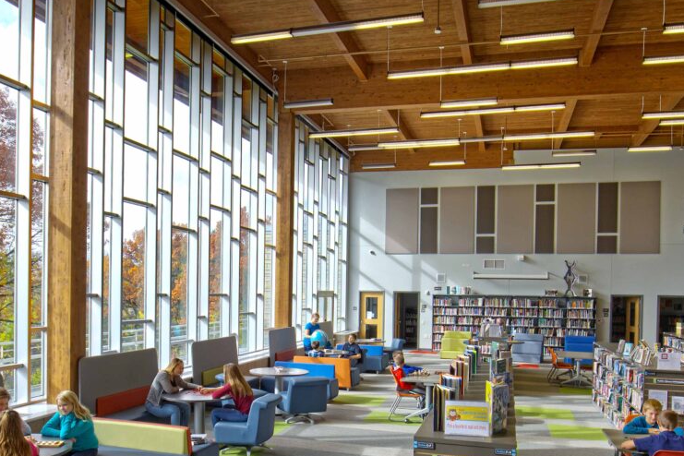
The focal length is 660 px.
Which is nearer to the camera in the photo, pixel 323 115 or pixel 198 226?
pixel 198 226

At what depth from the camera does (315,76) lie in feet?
48.7

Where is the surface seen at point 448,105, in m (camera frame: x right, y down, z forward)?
(2.02, -2.30, 13.03)

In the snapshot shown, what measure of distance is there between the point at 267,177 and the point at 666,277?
12704 millimetres

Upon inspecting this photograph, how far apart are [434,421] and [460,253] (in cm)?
1756

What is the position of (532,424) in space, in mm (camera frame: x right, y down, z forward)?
(3026, 3139, 10288)

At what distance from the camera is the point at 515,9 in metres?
11.4

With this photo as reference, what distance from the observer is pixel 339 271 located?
21.7 m

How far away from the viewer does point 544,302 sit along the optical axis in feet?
66.9

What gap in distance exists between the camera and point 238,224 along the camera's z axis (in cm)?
1322

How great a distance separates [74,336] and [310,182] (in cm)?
1157

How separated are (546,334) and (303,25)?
12.5 metres

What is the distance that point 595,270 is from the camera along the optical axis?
20356mm

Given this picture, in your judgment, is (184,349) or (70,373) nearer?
(70,373)

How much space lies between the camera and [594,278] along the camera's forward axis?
20.3 meters

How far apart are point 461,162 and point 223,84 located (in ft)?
32.4

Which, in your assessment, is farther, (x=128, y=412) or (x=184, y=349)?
(x=184, y=349)

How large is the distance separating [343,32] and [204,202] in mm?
4087

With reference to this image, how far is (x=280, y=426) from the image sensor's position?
9.70 m

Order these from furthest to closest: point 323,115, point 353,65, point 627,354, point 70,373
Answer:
point 323,115 → point 353,65 → point 627,354 → point 70,373

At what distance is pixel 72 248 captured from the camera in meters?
7.57

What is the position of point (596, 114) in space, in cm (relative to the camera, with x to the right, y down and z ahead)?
(664, -289, 1785)

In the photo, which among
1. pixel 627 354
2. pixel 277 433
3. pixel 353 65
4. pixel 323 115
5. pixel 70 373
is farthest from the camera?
pixel 323 115
